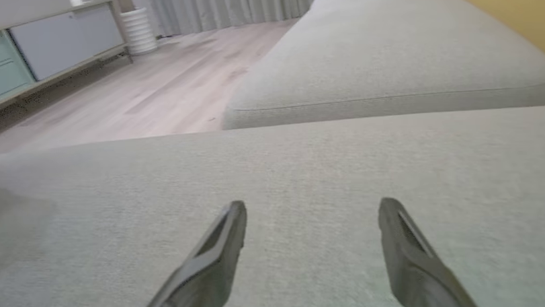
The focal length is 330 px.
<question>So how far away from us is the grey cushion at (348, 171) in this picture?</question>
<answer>approximately 9.4 inches</answer>
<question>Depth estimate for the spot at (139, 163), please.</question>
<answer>approximately 13.2 inches</answer>
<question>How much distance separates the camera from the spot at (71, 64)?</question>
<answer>approximately 95.5 inches</answer>
